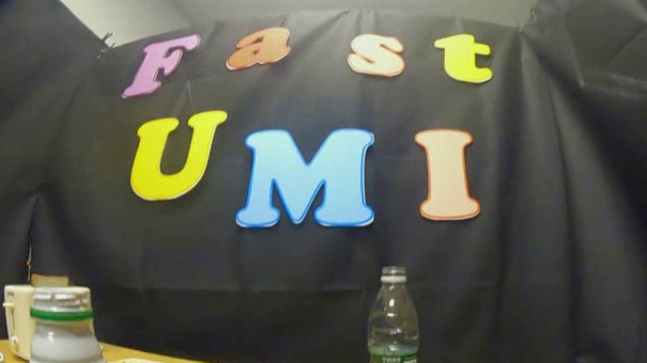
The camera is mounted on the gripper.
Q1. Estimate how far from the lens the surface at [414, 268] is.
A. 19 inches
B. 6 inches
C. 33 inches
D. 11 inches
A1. C

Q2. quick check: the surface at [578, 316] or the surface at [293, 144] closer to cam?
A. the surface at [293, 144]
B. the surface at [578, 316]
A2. B

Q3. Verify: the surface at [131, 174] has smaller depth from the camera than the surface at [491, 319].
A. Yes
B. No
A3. B

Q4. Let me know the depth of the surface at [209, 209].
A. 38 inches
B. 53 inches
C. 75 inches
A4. A

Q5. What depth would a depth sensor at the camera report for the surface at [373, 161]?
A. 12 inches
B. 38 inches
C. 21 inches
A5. B

